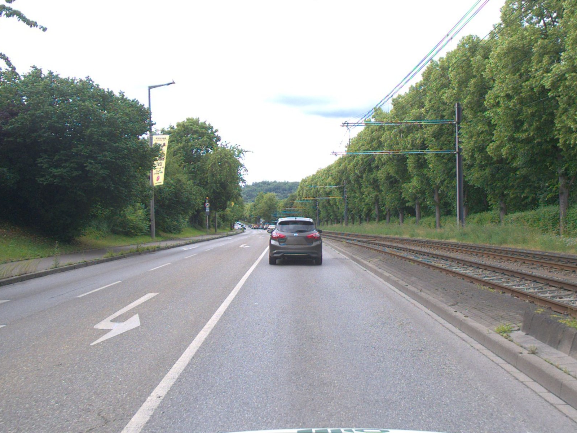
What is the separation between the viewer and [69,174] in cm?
2600

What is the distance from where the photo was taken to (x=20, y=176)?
88.3 ft

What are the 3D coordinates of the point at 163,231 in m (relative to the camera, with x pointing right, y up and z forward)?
(-11.69, -1.33, 55.31)

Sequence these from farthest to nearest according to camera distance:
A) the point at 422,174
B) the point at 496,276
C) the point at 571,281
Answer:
the point at 422,174 > the point at 496,276 > the point at 571,281

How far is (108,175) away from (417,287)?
788 inches

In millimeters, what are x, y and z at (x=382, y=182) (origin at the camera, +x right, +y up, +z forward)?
(11343, 3850, 69478)

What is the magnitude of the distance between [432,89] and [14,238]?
32467 millimetres

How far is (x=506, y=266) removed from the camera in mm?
17265

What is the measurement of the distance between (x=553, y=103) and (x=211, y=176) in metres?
54.3

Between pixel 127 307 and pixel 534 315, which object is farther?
pixel 127 307

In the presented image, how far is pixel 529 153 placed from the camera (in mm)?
30114

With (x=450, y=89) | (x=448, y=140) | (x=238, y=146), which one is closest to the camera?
(x=450, y=89)

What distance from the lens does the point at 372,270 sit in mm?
16752

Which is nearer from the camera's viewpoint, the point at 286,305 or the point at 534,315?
the point at 534,315

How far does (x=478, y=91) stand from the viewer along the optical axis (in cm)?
3543

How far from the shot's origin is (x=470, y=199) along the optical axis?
1790 inches

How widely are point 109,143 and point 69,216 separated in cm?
498

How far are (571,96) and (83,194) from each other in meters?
21.2

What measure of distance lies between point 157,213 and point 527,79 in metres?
30.1

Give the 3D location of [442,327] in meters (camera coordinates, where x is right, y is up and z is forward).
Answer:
(2.13, -1.46, 7.96)

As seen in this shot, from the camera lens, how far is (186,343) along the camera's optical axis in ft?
23.1

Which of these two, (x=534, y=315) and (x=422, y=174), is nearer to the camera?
(x=534, y=315)

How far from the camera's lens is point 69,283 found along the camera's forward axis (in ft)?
48.2
